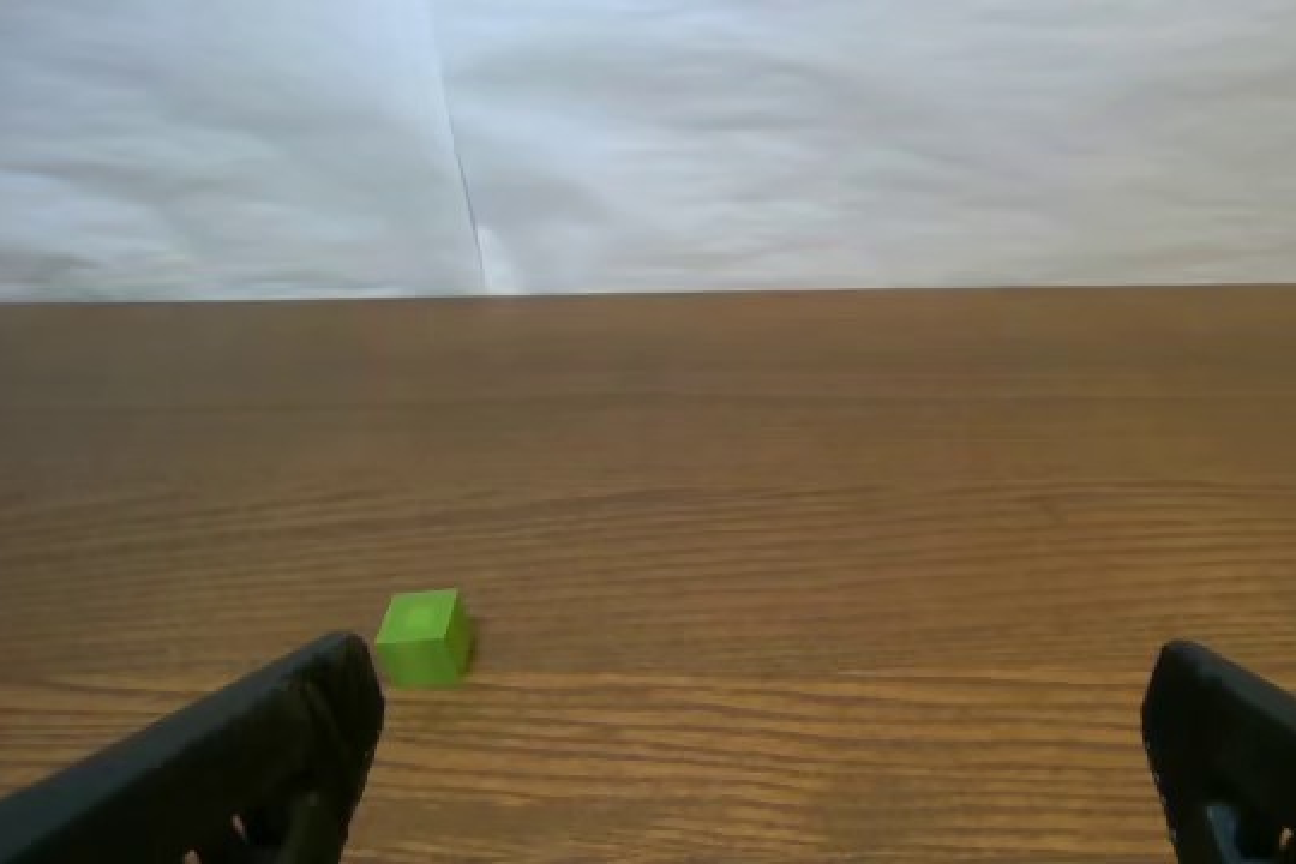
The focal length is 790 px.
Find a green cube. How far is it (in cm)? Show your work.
Position in the image: (428, 627)
Opposite edges: (424, 591), (424, 685)
Size in pixels = 685 - 591 = 94 px
Physical size ≈ 3.6 cm
Distance = focal length · physical size / size in pixels = 790 · 3.6 / 94 = 30.3 cm
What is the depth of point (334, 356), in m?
0.560
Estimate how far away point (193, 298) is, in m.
0.655
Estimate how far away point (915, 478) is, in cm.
41.9
